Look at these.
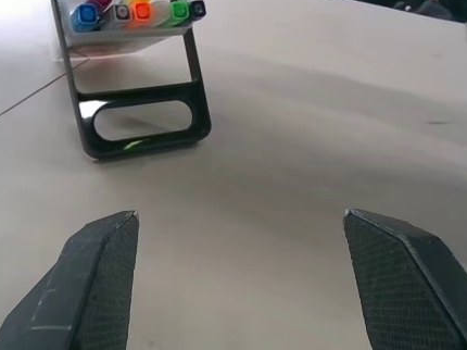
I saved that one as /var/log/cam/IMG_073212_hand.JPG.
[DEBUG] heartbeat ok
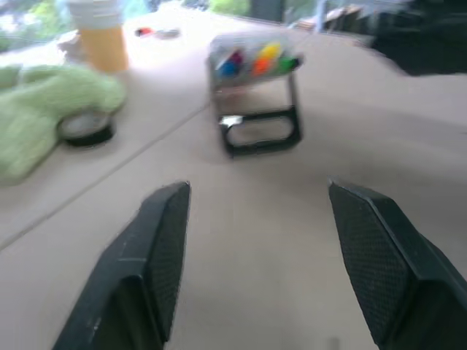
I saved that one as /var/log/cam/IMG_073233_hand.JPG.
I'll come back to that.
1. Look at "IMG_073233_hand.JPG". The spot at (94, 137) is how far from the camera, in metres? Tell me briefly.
It's roughly 0.279 metres from the lens.
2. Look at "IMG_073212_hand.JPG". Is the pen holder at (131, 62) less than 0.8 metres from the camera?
Yes
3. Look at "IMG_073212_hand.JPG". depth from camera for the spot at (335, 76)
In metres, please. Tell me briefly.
0.374 metres from the camera.
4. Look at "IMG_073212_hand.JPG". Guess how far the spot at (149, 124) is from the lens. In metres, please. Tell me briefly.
0.276 metres from the camera.
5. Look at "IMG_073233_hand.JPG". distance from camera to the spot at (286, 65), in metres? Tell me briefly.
It's 0.244 metres away.
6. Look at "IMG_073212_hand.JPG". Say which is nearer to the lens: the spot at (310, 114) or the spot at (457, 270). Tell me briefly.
The spot at (457, 270) is in front.
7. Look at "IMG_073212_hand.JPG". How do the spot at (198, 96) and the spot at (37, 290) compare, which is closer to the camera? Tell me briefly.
The spot at (37, 290) is closer.
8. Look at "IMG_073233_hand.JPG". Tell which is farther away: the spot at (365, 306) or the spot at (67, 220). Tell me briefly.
The spot at (67, 220).
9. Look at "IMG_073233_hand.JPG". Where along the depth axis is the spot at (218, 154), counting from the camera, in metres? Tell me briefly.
Its depth is about 0.271 metres.
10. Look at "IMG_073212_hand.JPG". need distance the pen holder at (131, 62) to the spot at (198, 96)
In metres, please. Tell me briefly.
Estimated: 0.102 metres.
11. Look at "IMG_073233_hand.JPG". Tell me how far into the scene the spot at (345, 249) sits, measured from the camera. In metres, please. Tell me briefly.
I'd estimate 0.090 metres.
